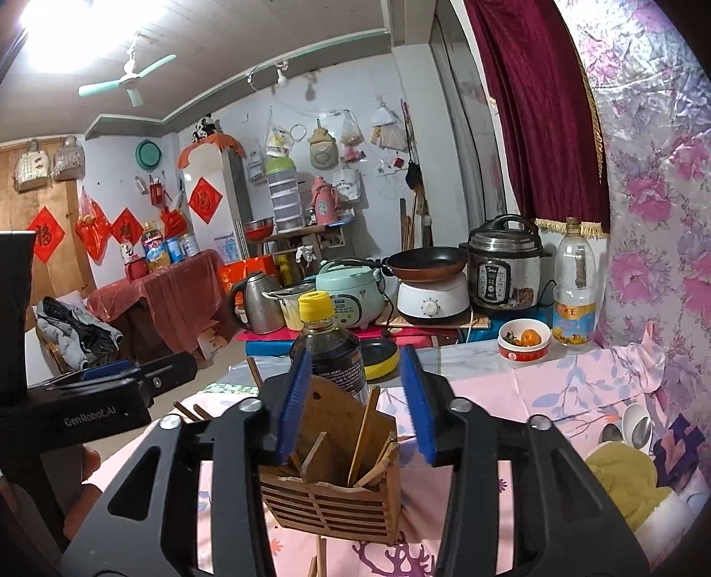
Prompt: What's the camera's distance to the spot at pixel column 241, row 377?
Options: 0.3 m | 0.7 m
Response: 0.7 m

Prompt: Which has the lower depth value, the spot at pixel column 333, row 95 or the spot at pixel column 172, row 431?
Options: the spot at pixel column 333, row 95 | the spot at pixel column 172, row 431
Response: the spot at pixel column 172, row 431

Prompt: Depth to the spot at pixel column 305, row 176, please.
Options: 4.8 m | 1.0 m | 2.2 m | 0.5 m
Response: 2.2 m

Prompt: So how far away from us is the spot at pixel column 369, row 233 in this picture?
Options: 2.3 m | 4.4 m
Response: 2.3 m

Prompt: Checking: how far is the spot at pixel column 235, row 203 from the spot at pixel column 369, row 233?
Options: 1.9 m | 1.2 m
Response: 1.2 m

